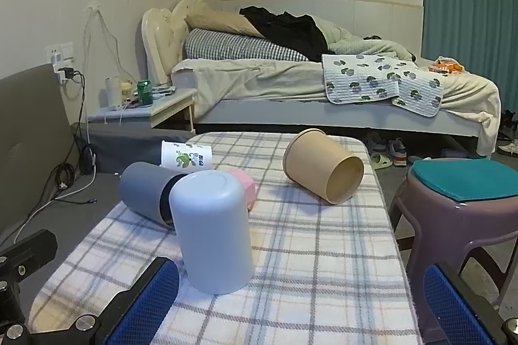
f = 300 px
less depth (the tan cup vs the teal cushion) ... the tan cup
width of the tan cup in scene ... 78 mm
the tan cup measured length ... 116 mm
